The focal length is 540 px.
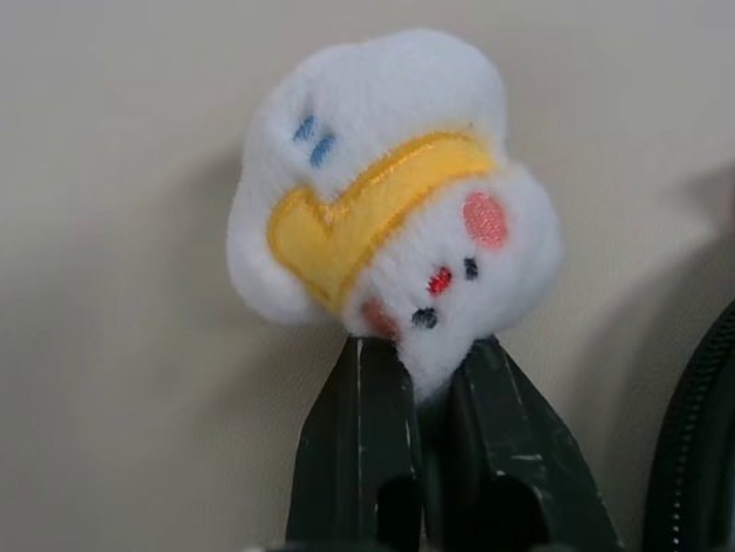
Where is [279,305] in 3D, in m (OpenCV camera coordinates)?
(-0.014, 0.005, 0.087)

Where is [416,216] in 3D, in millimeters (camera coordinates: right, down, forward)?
(7, -8, 72)

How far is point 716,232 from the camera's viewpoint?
0.112m

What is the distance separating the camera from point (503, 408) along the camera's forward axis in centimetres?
6.6

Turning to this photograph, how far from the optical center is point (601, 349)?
0.103m

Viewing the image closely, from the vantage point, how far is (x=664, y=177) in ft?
0.386

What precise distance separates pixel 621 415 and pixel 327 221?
64mm

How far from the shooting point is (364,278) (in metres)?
0.073

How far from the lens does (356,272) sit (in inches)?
2.89

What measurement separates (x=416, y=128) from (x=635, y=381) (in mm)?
62

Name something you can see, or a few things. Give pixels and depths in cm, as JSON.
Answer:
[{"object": "charm", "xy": [389, 202], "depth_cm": 7.4}]

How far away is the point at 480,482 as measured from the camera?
60 mm

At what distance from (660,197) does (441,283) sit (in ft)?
0.235

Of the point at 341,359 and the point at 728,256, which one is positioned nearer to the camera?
the point at 341,359

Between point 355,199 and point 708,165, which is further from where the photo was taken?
point 708,165

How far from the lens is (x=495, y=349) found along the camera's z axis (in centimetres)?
7.4

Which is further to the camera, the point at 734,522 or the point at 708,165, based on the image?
the point at 708,165
